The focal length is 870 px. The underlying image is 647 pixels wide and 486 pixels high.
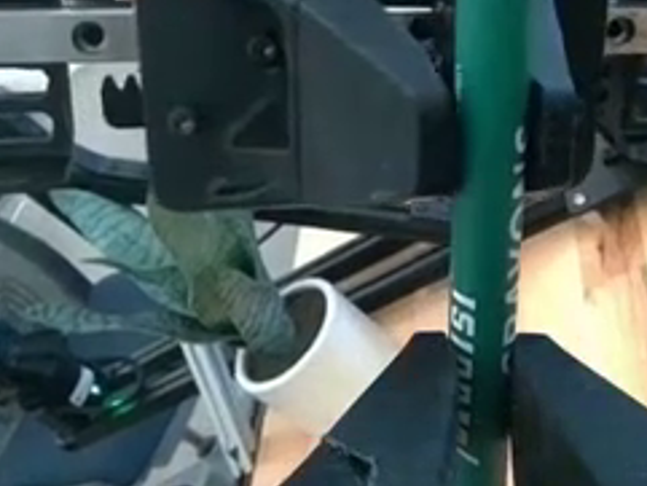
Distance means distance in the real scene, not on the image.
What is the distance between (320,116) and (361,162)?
0.041 feet

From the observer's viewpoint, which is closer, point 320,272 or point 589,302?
point 589,302

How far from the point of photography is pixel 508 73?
0.088 metres

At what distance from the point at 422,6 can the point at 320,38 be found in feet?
0.212

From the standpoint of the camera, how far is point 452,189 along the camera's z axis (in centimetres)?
9.6

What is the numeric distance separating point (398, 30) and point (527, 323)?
0.490 meters

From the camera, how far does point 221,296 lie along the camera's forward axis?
56.3 cm

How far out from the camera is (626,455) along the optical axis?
0.235ft

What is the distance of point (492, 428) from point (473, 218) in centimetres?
2.6

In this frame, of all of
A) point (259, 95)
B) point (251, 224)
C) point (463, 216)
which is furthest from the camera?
point (251, 224)

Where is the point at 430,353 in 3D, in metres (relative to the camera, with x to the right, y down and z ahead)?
(0.012, 0.012, 0.098)

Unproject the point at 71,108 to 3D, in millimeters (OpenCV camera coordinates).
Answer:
(-49, -26, 173)

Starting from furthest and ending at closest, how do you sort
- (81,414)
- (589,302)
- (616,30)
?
(81,414) > (589,302) > (616,30)

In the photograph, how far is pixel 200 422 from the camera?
160.5cm

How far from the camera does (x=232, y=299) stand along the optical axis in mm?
568

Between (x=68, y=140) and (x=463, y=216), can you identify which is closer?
(x=463, y=216)

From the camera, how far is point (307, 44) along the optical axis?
4.46 inches

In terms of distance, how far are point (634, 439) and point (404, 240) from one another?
61.9 centimetres

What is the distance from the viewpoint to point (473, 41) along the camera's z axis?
0.288 ft

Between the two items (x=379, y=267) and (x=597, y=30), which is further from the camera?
(x=379, y=267)

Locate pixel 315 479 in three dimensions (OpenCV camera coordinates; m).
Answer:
(0.000, 0.018, 0.069)

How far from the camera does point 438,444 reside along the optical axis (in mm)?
75

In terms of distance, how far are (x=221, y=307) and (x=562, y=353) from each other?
48.0 centimetres
